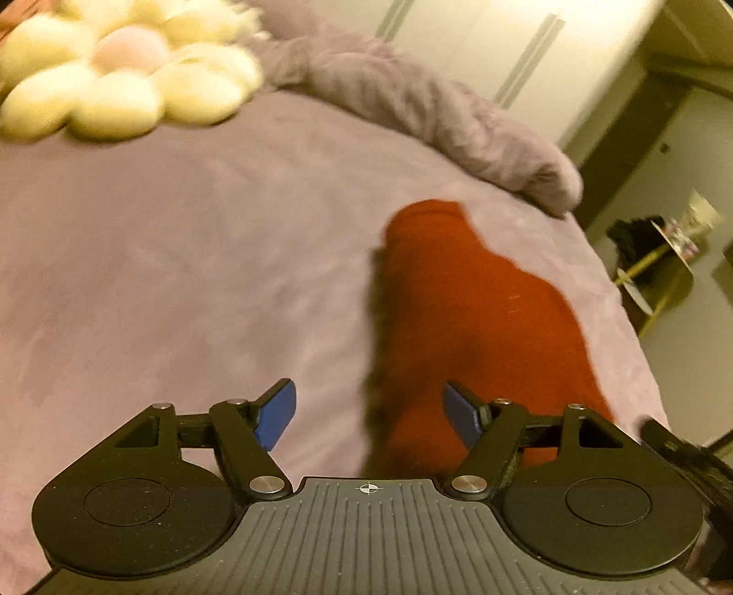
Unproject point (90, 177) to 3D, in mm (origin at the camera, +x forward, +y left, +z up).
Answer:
(283, 324, 147)

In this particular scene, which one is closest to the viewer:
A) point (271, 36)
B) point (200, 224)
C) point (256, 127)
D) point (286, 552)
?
point (286, 552)

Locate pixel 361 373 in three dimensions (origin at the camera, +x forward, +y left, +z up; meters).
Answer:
(0.277, 0.004, -0.058)

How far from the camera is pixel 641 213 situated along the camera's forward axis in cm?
206.1

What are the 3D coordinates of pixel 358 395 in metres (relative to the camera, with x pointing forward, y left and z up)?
(0.261, 0.006, -0.073)

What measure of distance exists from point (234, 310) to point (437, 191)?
1.557ft

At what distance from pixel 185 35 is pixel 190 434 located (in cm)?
74.6

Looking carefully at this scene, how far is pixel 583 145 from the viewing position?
2.955 meters

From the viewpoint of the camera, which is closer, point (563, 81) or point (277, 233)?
point (277, 233)

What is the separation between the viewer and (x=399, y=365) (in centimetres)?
24.9

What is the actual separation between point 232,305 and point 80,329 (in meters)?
0.132

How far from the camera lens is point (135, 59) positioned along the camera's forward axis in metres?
0.383

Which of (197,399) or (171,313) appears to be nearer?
(197,399)

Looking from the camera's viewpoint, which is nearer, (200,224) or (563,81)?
(200,224)

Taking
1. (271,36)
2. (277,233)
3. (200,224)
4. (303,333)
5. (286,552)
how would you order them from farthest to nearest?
(271,36), (277,233), (200,224), (303,333), (286,552)

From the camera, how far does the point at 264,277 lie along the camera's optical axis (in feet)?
1.009

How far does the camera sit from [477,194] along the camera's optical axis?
0.700 metres

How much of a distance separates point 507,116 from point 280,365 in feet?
3.187

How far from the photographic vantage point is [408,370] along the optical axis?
0.784 feet

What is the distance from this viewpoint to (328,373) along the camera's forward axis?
0.264m

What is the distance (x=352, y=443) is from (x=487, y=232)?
0.470 meters

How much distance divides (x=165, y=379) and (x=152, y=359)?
2.0cm

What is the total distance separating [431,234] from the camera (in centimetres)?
32.3
